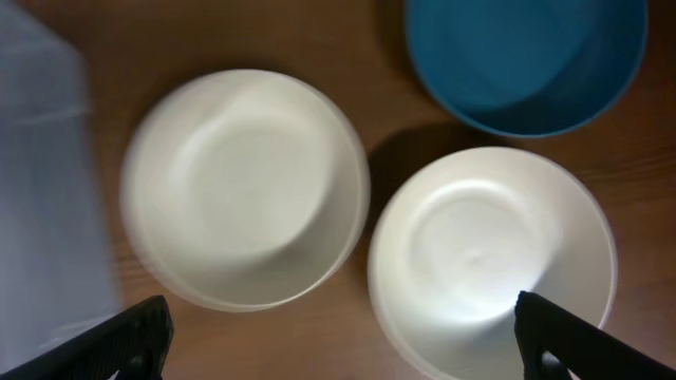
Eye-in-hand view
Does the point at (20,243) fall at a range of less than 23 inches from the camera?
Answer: Yes.
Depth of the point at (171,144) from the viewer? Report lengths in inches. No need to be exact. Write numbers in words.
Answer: Twelve inches.
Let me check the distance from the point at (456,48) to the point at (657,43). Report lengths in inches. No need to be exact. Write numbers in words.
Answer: Eight inches.
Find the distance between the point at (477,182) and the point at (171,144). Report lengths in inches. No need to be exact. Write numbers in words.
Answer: Eleven inches.
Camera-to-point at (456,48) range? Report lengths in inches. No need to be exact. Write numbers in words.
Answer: Thirteen inches.
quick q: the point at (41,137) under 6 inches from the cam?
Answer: No.
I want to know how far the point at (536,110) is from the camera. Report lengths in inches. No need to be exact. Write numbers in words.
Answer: Thirteen inches.
